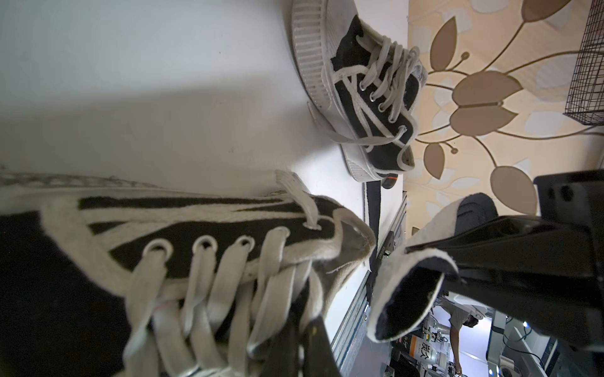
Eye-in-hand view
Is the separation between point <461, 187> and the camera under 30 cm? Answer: No.
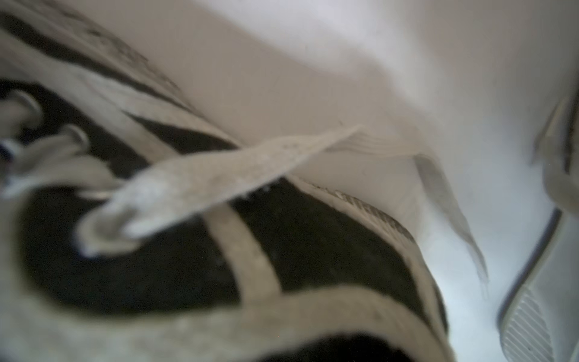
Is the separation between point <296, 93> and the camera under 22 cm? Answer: Yes.
